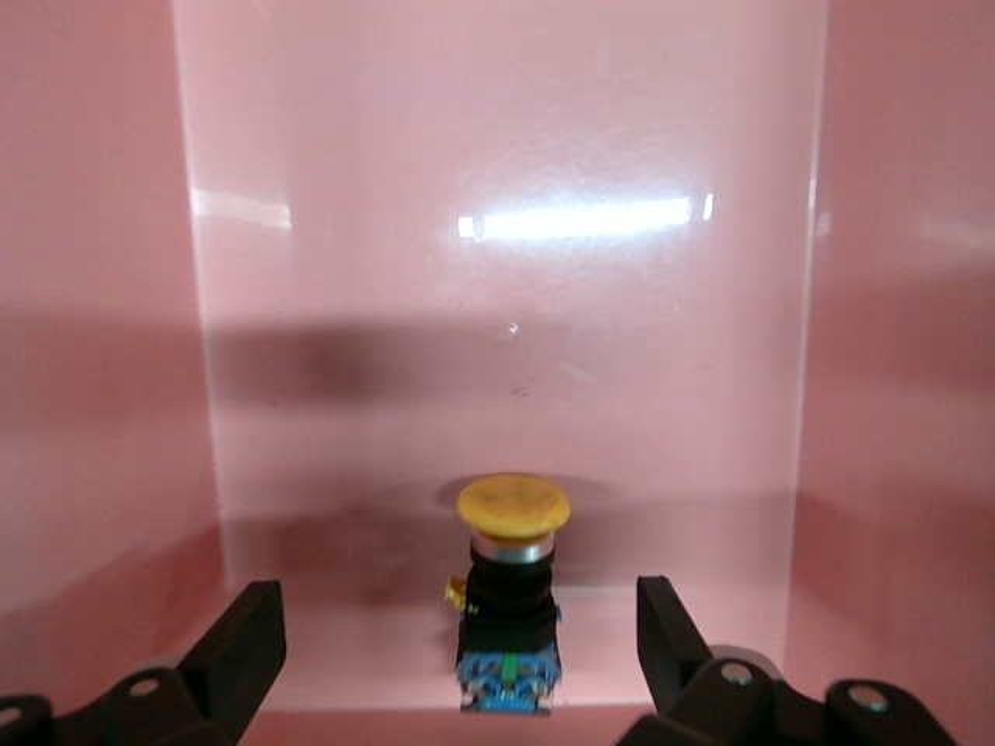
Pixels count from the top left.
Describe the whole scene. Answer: A push button with a round yellow cap, a black body and a blue base lies in a smooth, shiny pink bin. Two black gripper fingers reach in from the lower left and lower right, with the button between them in the view. A bright strip of light is reflected on the pink surface above it.
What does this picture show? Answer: It shows a yellow-capped push button with a black and blue body in a glossy pink container, with black gripper fingers on either side of the view.
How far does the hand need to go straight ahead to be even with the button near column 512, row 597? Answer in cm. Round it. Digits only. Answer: 4
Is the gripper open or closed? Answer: The gripper is open.
